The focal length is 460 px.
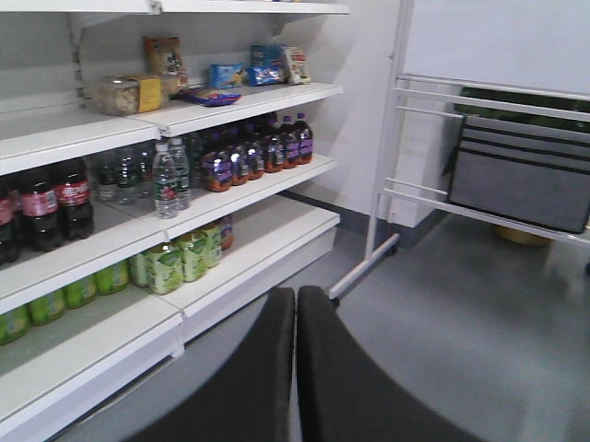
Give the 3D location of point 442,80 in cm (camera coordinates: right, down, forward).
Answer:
(46.5, -40.1, 144.9)

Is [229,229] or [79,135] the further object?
[229,229]

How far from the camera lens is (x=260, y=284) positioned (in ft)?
5.471

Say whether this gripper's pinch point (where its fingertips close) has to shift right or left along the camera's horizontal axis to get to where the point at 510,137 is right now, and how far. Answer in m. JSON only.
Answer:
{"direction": "right", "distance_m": 0.643}

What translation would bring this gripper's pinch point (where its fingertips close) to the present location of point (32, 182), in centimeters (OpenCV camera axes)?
(-61.3, -8.8, 95.6)

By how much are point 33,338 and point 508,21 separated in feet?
5.121

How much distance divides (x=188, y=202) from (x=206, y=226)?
10.8 centimetres

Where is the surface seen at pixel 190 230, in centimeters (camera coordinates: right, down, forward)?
(-32.6, 7.3, 142.6)

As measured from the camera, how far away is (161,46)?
1.456 meters

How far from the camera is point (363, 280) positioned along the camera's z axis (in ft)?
6.084

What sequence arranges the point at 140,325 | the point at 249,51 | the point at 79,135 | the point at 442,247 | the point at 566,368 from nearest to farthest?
the point at 79,135 → the point at 140,325 → the point at 566,368 → the point at 249,51 → the point at 442,247

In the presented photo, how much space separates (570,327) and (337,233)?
1.013 metres

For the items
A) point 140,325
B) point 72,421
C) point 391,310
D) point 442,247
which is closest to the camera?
point 72,421

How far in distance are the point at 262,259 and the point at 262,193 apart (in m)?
0.243

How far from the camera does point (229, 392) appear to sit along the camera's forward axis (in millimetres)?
71

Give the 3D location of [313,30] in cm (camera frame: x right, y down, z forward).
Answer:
(8.3, -78.2, 202.8)

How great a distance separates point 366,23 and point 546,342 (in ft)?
4.499

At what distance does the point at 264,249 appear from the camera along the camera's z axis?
5.600ft

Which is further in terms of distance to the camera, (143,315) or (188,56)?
(188,56)

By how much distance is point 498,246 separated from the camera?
2.174 meters

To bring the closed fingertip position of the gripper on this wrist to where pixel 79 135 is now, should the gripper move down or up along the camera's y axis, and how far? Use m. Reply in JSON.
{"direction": "up", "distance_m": 0.192}

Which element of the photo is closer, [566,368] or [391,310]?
[566,368]

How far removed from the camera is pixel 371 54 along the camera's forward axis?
191.6 cm

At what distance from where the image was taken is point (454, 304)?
1.728m

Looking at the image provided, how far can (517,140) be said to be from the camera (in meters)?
1.368

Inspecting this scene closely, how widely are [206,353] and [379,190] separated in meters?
0.826

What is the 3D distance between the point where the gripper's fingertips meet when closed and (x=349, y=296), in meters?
1.674
